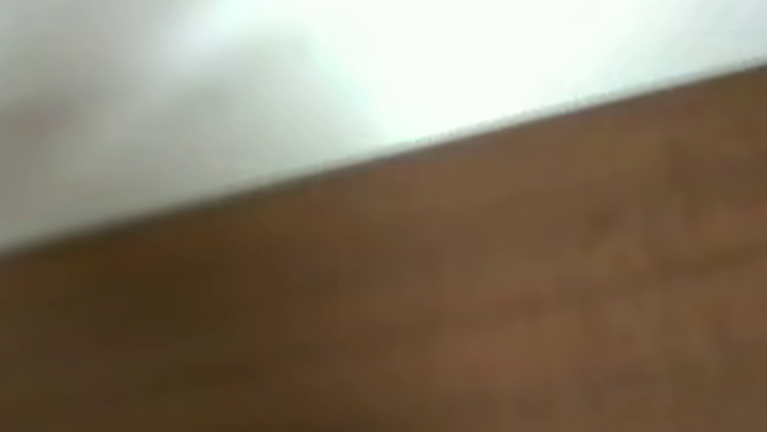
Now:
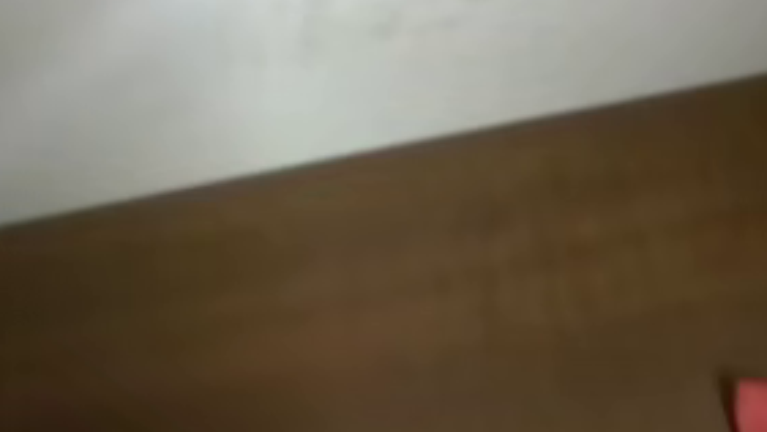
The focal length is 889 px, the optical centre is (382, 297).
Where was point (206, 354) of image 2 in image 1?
[264, 388]
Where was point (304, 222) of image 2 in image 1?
[373, 229]
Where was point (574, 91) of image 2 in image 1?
[702, 56]
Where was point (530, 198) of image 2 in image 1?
[647, 193]
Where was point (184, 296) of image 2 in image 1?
[239, 319]
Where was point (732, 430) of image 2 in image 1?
out of view
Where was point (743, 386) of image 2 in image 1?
out of view
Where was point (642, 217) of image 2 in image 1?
out of view
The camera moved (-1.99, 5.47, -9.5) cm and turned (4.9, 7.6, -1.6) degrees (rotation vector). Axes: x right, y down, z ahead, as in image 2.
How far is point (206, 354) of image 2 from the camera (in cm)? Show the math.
Match in image 1: (264, 388)
Lens distortion: small
Without the rotation = (264, 388) rotated by (-4.9, -7.6, 1.6) degrees = (135, 464)
Shift in y = 464 - 354 = 110 px
Pixels from centre = 464 - 297 = 167 px
Depth = (focal length * move down - pixels from centre * move ahead) / shift = (889 * 5.47 - 167 * (-9.5)) / 110 = (4862.83 - (-1586.5)) / 110 = 6449.33 / 110 = 58.6 cm
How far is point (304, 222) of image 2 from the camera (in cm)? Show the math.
Match in image 1: (373, 229)
Lens distortion: small
Without the rotation = (373, 229) rotated by (-4.9, -7.6, 1.6) degrees = (255, 303)
Shift in y = 303 - 222 = 81 px
Pixels from centre = 303 - 297 = 6 px
Depth = (focal length * move down - pixels from centre * move ahead) / shift = (889 * 5.47 - 6 * (-9.5)) / 81 = (4862.83 - (-57)) / 81 = 4919.83 / 81 = 60.7 cm
